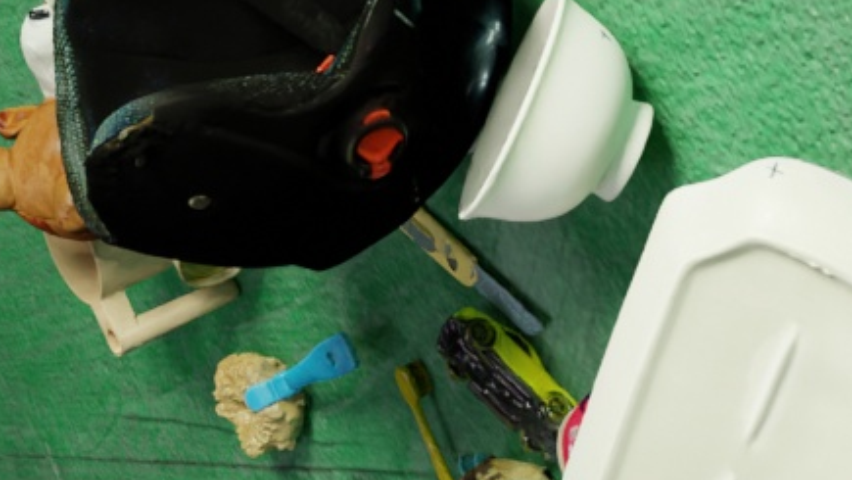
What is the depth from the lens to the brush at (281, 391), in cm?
123.8
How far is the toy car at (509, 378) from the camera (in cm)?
101.9
